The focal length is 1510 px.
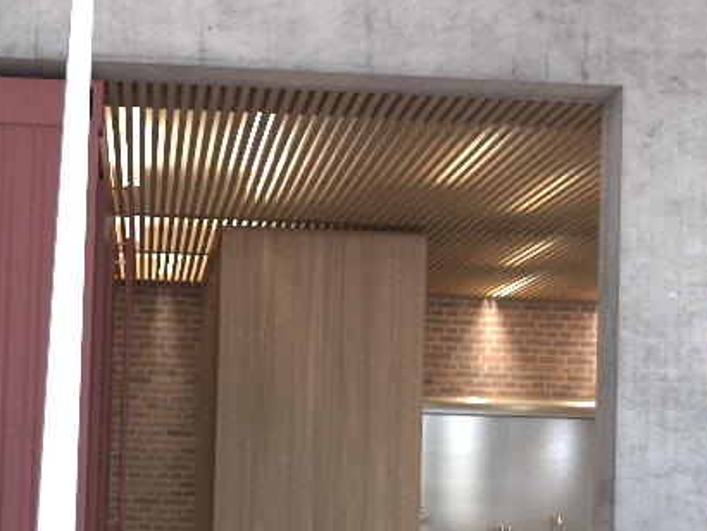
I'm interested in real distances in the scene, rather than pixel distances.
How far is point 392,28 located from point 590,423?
8.25m

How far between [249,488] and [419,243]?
2154mm

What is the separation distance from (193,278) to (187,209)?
3053mm

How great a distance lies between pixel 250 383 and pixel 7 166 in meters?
4.10

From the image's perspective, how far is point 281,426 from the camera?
10.7 metres

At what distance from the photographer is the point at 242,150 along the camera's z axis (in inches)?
344

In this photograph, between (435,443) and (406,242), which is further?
(435,443)

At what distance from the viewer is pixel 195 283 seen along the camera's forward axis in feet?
47.3

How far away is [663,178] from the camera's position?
724 centimetres

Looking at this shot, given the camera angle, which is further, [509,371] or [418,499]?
[509,371]

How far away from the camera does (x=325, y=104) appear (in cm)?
769

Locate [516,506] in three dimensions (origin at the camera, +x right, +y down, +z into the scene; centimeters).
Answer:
(156, 231, 1448)

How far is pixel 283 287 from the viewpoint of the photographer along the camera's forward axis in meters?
10.9

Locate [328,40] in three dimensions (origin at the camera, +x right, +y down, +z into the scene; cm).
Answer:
(-12, -102, 712)

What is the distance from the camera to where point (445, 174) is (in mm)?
9366

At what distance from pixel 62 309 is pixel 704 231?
4.78 metres

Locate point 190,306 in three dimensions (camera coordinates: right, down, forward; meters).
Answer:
(-1.59, 0.40, 14.74)

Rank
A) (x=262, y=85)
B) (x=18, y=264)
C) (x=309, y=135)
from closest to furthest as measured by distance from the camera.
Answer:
1. (x=18, y=264)
2. (x=262, y=85)
3. (x=309, y=135)

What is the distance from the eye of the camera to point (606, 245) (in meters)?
7.38

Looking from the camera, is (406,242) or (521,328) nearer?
(406,242)

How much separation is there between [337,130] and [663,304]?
2.13 metres

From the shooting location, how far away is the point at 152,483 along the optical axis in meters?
14.4

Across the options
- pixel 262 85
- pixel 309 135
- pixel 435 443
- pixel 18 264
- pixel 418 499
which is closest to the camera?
pixel 18 264
